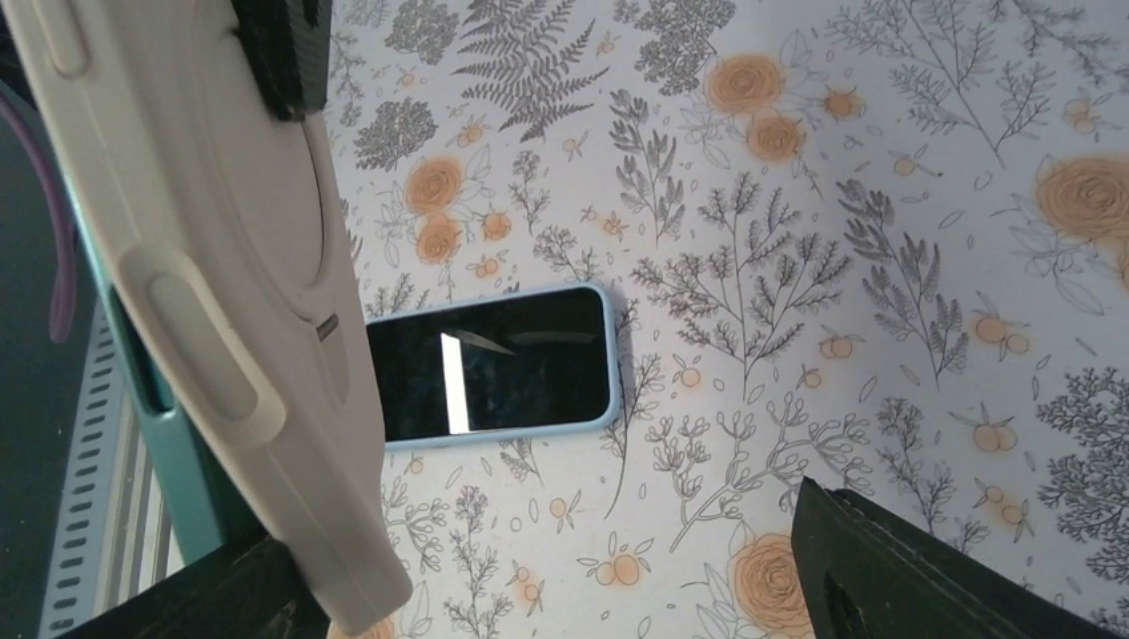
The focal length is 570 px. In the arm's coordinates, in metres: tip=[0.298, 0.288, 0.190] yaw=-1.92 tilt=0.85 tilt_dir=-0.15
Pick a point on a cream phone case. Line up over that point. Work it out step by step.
Cream phone case: at (201, 179)
Going straight down, the gripper lands at: (672, 545)
Error right in the picture: about -0.036 m
Error up in the picture: about 0.039 m
Picture right, in the arm's axes = (cos(yaw), sin(yaw)) = (cos(-1.92), sin(-1.92)) = (-0.342, -0.940)
Picture up, in the arm's axes = (-sin(yaw), cos(yaw)) = (0.940, -0.342)
Move = error right * picture right + error up * picture up = -0.036 * (-0.342, -0.940) + 0.039 * (0.940, -0.342) = (0.049, 0.021) m
Goal = tip + move = (0.298, 0.288) + (0.049, 0.021) = (0.347, 0.309) m
Length of the move = sqrt(0.049^2 + 0.021^2) = 0.053 m
Lined up before moving (within 0.02 m)? 0.053 >= 0.02, so no
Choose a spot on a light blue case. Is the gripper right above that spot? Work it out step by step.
Light blue case: at (487, 435)
Going straight down, the gripper lands at: (672, 545)
Error right in the picture: about -0.087 m
Error up in the picture: about 0.051 m
Picture right, in the arm's axes = (cos(yaw), sin(yaw)) = (cos(-1.92), sin(-1.92)) = (-0.342, -0.940)
Picture up, in the arm's axes = (-sin(yaw), cos(yaw)) = (0.940, -0.342)
Move = error right * picture right + error up * picture up = -0.087 * (-0.342, -0.940) + 0.051 * (0.940, -0.342) = (0.078, 0.064) m
Goal = tip + move = (0.298, 0.288) + (0.078, 0.064) = (0.376, 0.352) m
Length of the move = sqrt(0.078^2 + 0.064^2) = 0.101 m
Lined up (within 0.02 m)? 0.101 >= 0.02, so no
